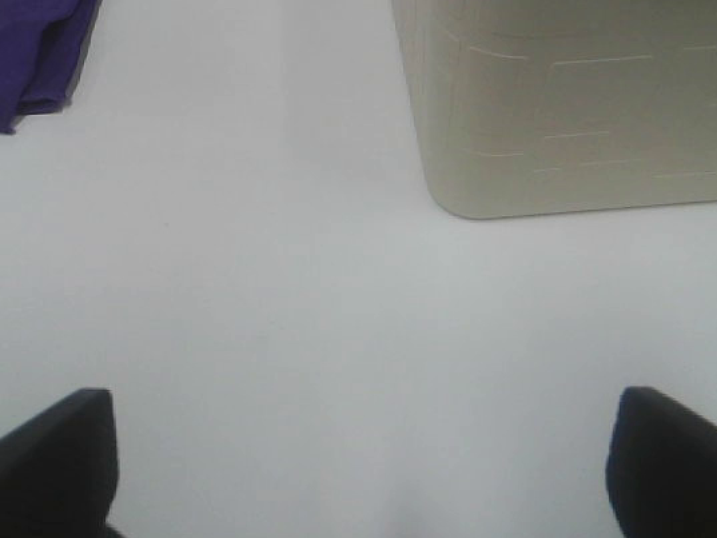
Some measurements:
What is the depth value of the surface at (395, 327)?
~373 mm.
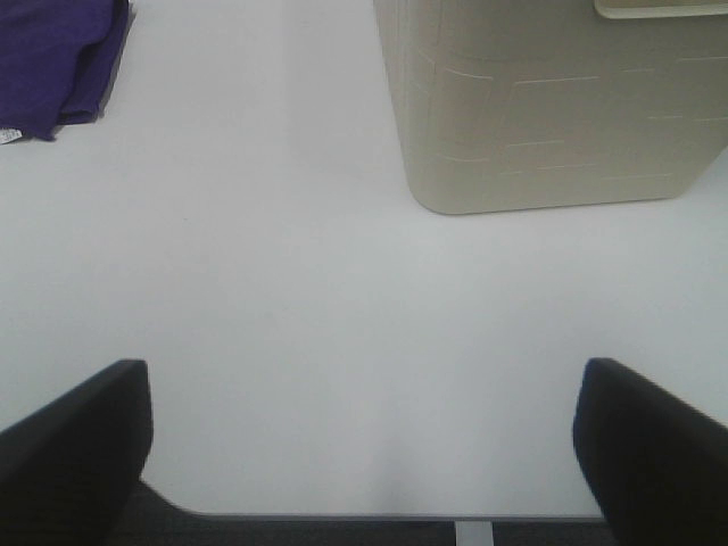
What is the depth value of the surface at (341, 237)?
~404 mm.
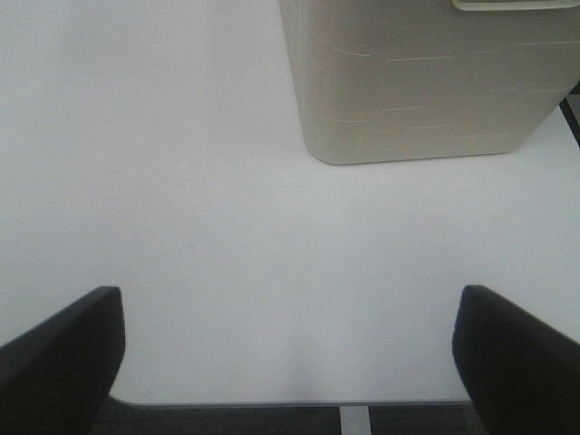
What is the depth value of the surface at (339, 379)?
~313 mm.
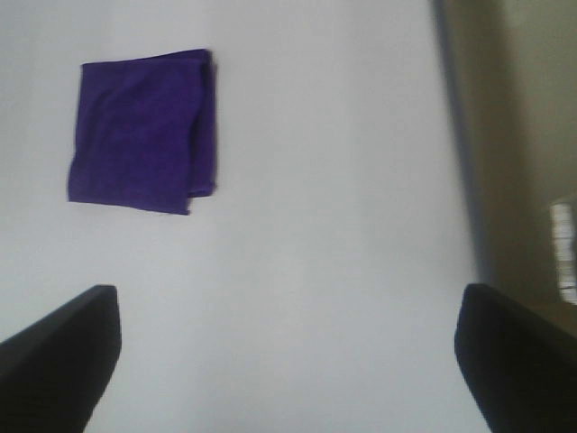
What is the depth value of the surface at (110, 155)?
~493 mm.
